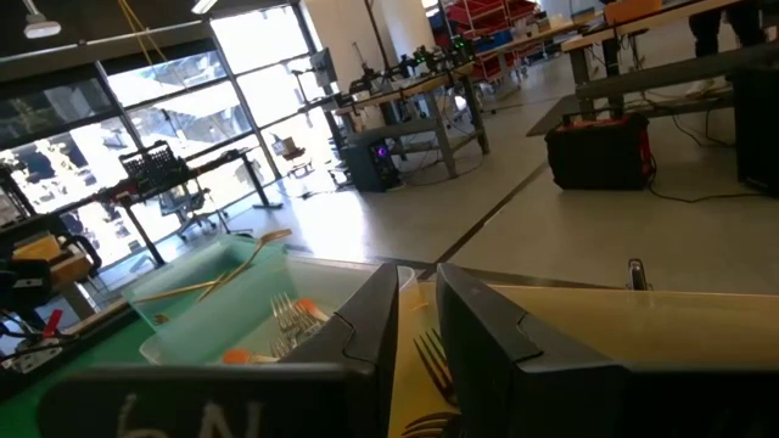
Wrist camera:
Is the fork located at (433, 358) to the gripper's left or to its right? right
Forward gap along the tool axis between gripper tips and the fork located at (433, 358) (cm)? 16.0 cm
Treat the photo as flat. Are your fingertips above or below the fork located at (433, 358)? above
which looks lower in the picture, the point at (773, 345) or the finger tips the point at (773, 345)
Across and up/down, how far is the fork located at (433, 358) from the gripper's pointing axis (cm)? 2.6 cm right and 16.0 cm down
